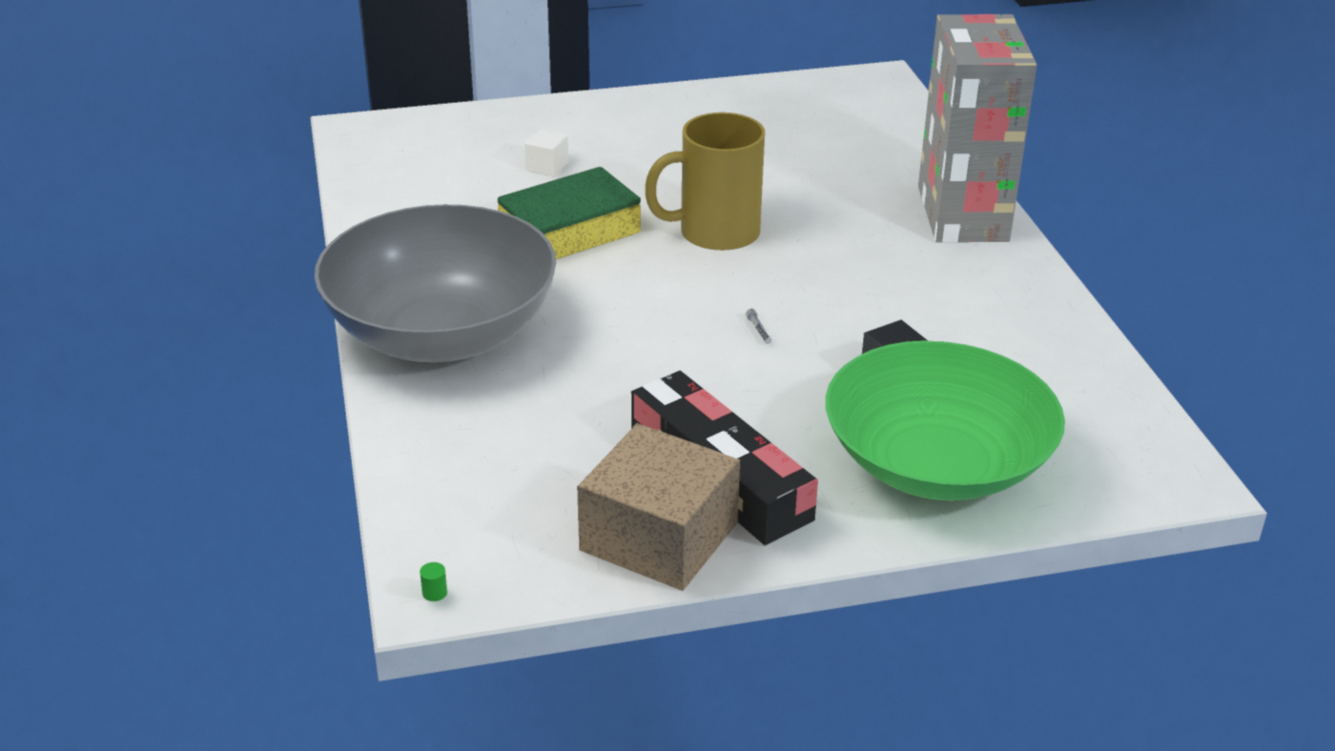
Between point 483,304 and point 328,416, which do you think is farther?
point 328,416

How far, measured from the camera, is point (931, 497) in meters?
1.143

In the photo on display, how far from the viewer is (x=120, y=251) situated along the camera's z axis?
2.747 m

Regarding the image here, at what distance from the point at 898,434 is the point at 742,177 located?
0.300 metres

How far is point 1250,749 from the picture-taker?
1.890 m

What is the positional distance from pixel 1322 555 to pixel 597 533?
1397mm

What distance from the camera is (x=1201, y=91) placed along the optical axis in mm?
3266

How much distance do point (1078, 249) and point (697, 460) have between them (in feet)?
5.954

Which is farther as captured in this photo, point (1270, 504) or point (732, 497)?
point (1270, 504)

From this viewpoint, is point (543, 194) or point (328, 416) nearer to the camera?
point (543, 194)

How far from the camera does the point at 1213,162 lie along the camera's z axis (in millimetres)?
3029

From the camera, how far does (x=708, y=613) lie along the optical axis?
110.0 centimetres

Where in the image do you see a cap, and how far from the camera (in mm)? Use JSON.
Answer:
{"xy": [433, 581], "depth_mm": 1077}

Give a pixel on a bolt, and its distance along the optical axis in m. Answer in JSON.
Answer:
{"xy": [758, 325], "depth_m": 1.342}

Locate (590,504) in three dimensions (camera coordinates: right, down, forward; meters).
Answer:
(-0.051, 0.087, 1.097)

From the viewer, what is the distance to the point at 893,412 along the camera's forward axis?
1243mm

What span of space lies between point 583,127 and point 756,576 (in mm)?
667

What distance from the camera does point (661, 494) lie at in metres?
1.087

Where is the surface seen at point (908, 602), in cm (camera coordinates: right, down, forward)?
(30.6, 28.9, 208.1)
